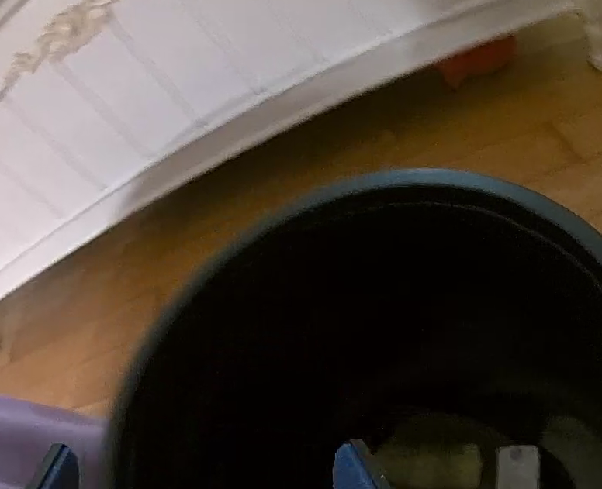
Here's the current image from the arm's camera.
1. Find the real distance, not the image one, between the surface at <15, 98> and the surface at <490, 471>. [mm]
Approximately 961 mm
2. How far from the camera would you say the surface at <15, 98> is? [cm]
Approximately 78.7 cm
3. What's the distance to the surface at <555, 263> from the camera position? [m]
Approximately 0.212 m
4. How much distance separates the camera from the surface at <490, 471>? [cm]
Approximately 36.8 cm
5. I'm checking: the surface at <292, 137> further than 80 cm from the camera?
Yes
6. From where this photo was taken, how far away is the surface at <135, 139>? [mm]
Approximately 919 mm
